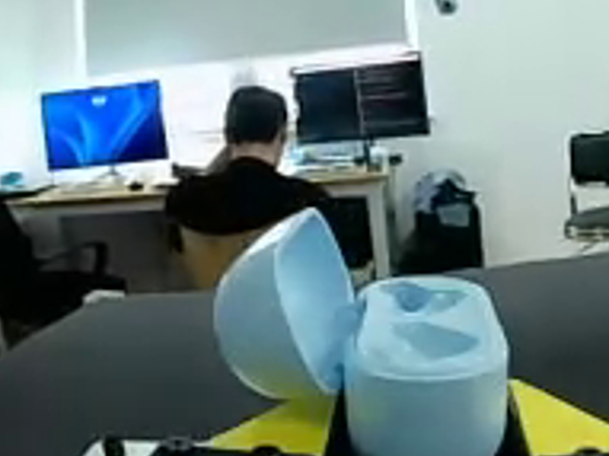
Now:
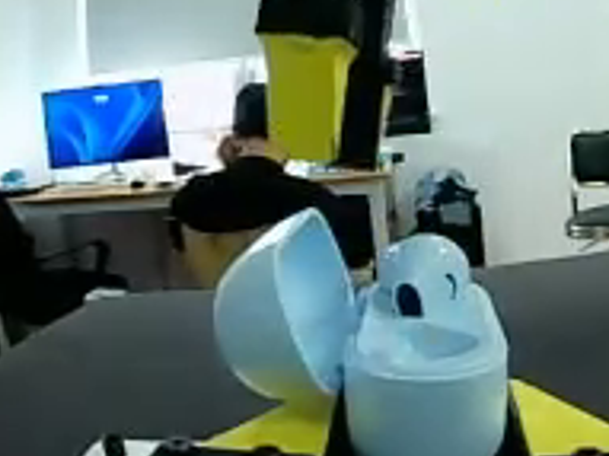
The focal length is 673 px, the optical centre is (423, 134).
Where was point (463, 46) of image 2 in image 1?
[462, 48]
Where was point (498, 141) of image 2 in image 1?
[497, 143]
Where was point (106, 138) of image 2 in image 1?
[105, 140]
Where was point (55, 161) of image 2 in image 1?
[54, 162]
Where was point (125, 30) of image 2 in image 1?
[124, 32]
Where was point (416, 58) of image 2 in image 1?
[414, 60]
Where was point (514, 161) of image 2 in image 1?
[513, 162]
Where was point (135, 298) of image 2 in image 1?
[133, 299]
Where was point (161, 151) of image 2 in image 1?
[159, 153]
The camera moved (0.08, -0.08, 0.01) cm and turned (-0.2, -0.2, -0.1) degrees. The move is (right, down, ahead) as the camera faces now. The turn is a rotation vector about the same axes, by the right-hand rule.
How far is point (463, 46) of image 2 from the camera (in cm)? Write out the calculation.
Same point in image 1: (462, 48)
Lens distortion: small
Without the rotation = (462, 48) rotated by (0.2, 0.2, 0.1) degrees = (465, 46)
Parallax in x = 465 - 463 = 2 px, too small to triangulate
Depth ≈ 277.7 cm
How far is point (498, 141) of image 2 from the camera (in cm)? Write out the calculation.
Same point in image 1: (497, 143)
Lens distortion: small
Without the rotation = (497, 143) rotated by (0.2, 0.2, 0.1) degrees = (499, 141)
Parallax in x = 499 - 498 = 1 px, too small to triangulate
Depth ≈ 276.5 cm
